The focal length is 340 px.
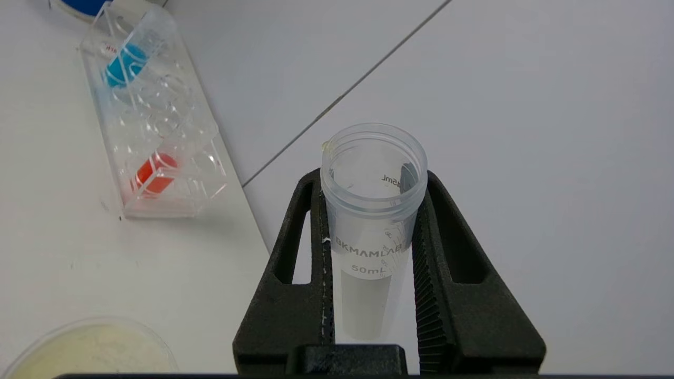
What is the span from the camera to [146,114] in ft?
1.101

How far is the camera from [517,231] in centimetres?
31.5

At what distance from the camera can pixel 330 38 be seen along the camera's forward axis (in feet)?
1.427

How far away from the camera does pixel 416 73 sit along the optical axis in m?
0.373

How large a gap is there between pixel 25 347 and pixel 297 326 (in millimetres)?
249

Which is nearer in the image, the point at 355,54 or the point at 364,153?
the point at 364,153

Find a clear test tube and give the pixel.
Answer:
(373, 210)

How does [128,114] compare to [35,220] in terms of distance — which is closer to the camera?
[35,220]

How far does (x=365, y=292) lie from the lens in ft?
0.556

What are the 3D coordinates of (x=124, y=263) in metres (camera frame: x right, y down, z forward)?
(-0.196, 0.063, 0.309)

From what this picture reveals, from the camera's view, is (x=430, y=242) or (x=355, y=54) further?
(x=355, y=54)

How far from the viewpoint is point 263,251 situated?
1.506ft

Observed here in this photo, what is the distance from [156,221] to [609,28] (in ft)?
1.499

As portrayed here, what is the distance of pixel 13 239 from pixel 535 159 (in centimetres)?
43.2

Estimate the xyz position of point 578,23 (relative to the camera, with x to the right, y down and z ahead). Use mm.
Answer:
(208, -148, 296)

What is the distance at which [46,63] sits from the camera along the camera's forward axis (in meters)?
0.363

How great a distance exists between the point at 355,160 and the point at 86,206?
11.18 inches

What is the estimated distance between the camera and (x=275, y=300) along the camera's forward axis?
0.336 feet
